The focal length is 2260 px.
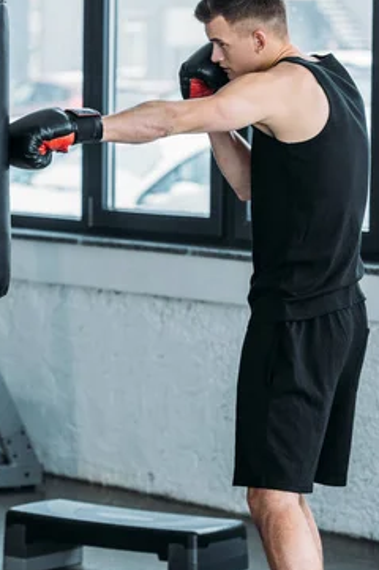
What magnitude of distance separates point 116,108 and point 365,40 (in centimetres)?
138

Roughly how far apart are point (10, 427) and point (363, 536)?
1.57 m

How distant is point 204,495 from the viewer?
7900 millimetres

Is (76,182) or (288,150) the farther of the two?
(76,182)

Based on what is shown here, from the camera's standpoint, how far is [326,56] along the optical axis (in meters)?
5.19

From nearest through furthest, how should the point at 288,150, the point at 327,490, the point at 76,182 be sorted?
the point at 288,150
the point at 327,490
the point at 76,182

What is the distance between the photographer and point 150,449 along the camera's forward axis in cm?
814

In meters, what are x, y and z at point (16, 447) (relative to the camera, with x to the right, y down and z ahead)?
(-0.63, 0.59, 8.21)

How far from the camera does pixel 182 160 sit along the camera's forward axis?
26.9 ft

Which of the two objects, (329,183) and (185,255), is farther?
(185,255)

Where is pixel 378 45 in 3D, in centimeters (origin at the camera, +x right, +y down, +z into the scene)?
(60, -77, 723)

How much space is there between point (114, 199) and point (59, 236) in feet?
0.83

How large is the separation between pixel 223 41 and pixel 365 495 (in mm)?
2557

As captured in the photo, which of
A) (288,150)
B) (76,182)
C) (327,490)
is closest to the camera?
(288,150)

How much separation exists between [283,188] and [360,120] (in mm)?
259

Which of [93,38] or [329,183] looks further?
[93,38]

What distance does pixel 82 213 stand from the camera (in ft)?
28.2

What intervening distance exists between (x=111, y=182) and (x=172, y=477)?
1174 mm

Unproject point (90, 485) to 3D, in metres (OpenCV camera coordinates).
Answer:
(-0.37, 0.74, 8.37)

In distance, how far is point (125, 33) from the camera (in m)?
8.40

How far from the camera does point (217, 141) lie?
5.31m

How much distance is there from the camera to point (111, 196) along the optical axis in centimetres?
847

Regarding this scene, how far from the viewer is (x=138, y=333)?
26.8 ft
